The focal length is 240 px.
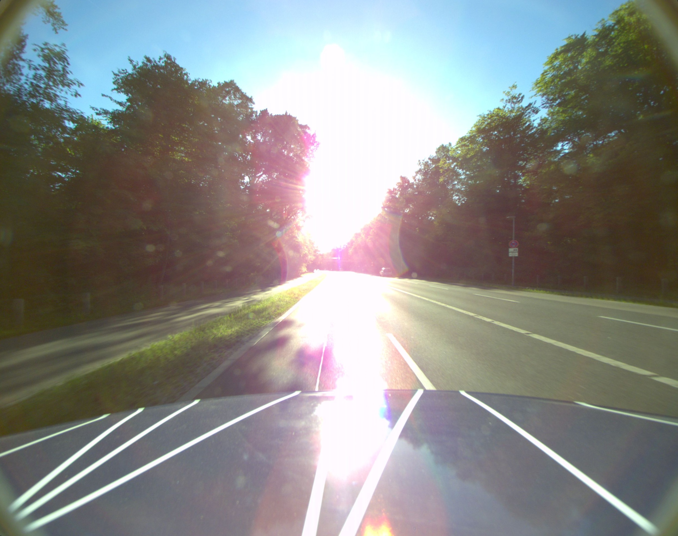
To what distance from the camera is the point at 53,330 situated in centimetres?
651

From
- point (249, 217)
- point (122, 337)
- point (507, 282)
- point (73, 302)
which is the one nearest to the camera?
point (122, 337)

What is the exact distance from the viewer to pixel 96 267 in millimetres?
13520

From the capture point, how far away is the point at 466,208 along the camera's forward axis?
997 inches

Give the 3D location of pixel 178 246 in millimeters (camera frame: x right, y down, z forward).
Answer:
(-10587, -1594, 15611)

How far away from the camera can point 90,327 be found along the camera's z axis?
7.15 meters

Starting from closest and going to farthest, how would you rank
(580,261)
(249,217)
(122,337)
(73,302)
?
(122,337) → (73,302) → (580,261) → (249,217)

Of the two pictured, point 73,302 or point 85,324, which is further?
point 73,302

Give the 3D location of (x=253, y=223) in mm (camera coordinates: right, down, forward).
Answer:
(-11730, -6316, 32172)

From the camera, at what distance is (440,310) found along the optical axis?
8.96m

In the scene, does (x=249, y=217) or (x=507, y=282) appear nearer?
(x=507, y=282)

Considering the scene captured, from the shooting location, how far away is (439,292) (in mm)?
15181

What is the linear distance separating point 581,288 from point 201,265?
25.7m

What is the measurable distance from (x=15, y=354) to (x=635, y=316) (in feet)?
52.3

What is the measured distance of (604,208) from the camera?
1238 centimetres

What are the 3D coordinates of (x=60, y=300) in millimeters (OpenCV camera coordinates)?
(-9498, 998, 8066)

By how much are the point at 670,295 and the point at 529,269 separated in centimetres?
867

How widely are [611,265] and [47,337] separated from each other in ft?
82.0

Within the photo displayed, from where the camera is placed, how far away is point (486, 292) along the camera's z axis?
14211mm

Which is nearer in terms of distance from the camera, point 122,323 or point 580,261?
point 122,323

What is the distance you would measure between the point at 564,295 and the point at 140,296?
20.9 m

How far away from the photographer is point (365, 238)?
3036 inches

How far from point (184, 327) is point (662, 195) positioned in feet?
68.4
